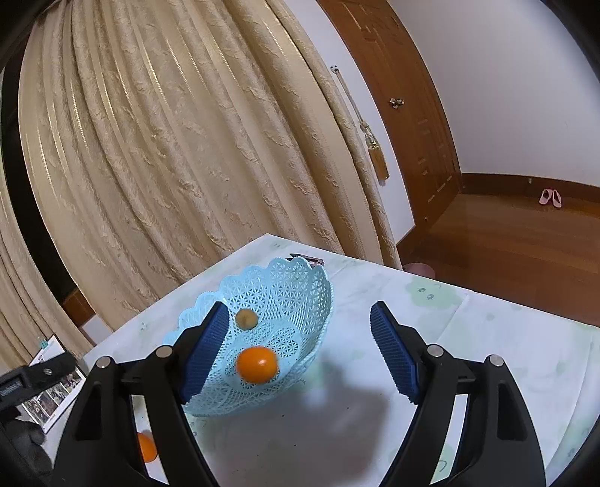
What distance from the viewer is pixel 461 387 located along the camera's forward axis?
5.5 cm

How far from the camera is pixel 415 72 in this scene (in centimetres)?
129.7

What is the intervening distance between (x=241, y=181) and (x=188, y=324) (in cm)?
61.2

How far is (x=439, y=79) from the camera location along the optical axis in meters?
1.383

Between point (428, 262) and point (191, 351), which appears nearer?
point (191, 351)

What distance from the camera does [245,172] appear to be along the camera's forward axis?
2.485ft

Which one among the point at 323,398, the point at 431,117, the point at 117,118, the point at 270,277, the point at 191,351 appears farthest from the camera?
the point at 431,117

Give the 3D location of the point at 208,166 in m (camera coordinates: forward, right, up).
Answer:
(0.728, -0.310, 0.278)

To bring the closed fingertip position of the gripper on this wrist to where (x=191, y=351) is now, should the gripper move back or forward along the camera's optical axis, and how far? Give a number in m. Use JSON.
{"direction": "back", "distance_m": 0.056}

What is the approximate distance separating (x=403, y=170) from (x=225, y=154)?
1.099 metres

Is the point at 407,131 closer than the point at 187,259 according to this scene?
No

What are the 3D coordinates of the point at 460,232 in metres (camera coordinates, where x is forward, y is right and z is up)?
(1.381, 1.193, 0.096)

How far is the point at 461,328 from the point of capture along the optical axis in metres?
0.153

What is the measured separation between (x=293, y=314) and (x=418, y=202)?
58.78 inches

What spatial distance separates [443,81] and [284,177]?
1.918 m

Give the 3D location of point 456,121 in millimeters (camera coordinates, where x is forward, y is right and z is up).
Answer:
(1523, 1465, 1149)

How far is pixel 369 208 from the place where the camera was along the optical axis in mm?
955

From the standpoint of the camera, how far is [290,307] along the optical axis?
0.910 feet

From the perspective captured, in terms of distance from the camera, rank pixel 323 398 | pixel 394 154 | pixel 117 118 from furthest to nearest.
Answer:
pixel 394 154, pixel 117 118, pixel 323 398

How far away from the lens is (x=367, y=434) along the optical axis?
0.382 ft

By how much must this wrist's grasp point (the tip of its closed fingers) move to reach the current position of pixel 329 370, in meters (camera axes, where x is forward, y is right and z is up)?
(0.055, 0.028, -0.075)

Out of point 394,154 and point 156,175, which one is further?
point 394,154

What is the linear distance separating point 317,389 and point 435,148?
1.945 metres

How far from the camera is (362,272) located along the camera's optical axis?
293 mm

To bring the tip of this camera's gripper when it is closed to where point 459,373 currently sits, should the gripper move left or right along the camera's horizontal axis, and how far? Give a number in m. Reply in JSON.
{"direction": "right", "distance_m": 0.057}

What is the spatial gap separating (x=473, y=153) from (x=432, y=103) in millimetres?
614

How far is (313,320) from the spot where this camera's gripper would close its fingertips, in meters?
0.112
